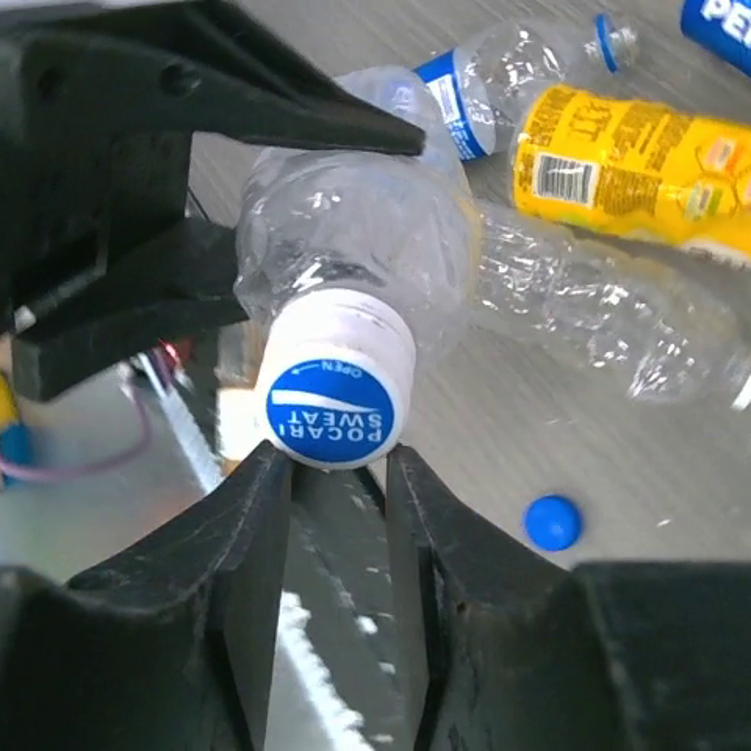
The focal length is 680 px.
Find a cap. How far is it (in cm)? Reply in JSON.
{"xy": [338, 355], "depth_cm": 12.2}
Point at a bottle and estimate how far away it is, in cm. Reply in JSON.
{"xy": [485, 77], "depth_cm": 37.0}
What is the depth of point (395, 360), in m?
0.13
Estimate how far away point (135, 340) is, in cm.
20.1
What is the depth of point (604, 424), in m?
0.36
